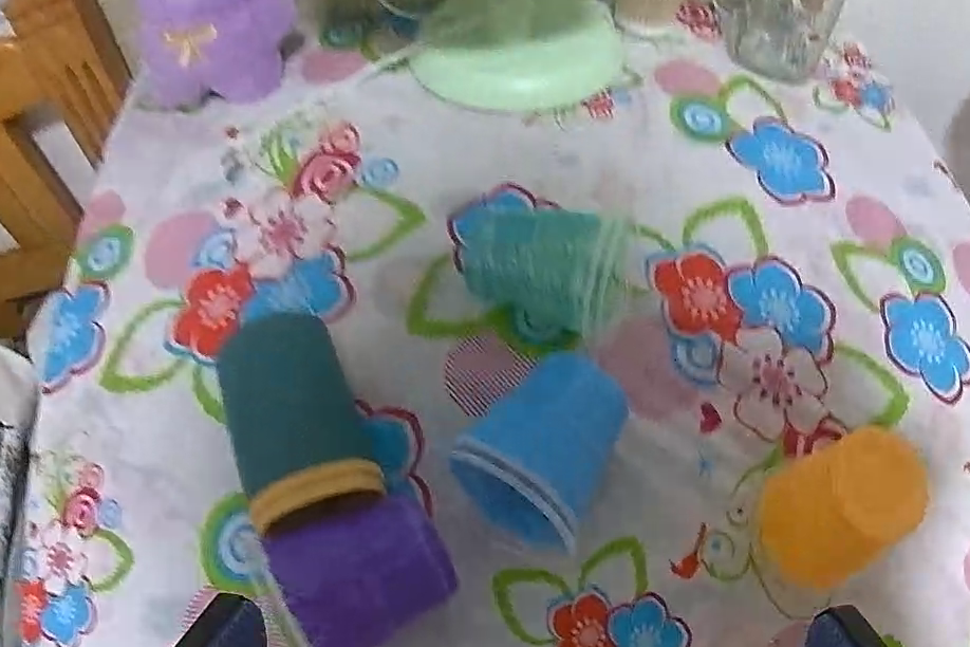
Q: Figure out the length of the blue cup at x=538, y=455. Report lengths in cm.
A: 9.6 cm
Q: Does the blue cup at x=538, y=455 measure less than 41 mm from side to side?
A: No
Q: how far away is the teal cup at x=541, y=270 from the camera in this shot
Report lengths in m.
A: 0.322 m
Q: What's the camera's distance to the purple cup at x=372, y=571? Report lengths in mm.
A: 255 mm
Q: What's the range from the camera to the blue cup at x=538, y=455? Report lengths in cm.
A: 27.1 cm
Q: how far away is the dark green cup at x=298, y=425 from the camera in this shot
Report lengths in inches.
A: 11.2 in
